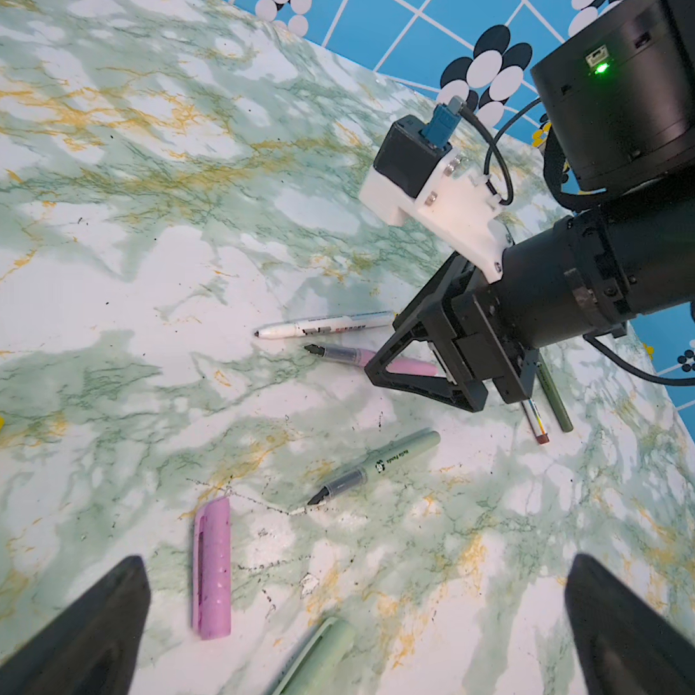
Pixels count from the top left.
How far are the gripper fingertips from the pink cap at pixel <212, 566>?
1. 29.5 centimeters
2. 13.8 centimeters
3. 134.1 centimeters
4. 62.9 centimeters
-> 2. 13.8 centimeters
